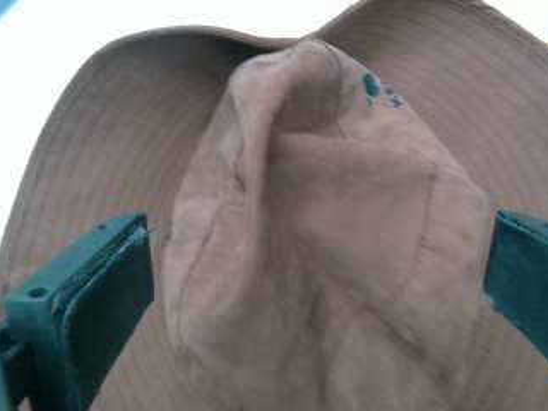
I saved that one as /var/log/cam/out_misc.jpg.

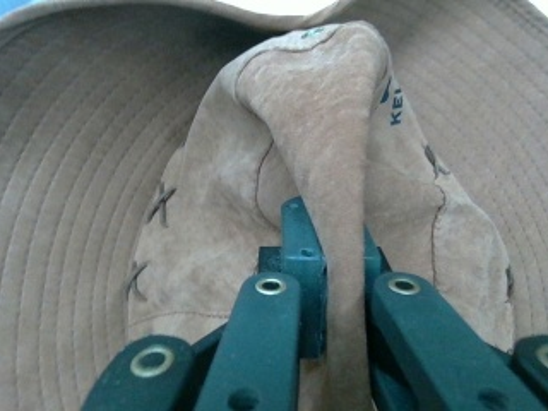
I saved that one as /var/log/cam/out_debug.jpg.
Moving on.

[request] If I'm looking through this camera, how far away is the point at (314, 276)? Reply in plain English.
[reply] 8.2 centimetres or so.
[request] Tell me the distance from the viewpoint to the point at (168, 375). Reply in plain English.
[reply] Looks like 5.5 centimetres.
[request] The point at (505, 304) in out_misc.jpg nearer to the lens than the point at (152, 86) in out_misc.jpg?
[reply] yes
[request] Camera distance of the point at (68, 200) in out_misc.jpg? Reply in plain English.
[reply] About 22.7 centimetres.
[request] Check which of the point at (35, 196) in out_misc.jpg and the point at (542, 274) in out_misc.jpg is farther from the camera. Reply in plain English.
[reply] It would be the point at (35, 196) in out_misc.jpg.
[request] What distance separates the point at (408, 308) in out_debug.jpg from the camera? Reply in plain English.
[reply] Roughly 6.7 centimetres.
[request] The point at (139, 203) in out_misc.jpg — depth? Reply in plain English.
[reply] The depth is 24.0 centimetres.
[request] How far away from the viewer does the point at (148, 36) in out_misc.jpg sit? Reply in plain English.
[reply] Roughly 23.1 centimetres.
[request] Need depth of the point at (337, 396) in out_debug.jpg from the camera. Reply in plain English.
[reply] Around 7.7 centimetres.
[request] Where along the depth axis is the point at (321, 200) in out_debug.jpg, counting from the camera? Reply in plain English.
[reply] Looks like 8.7 centimetres.
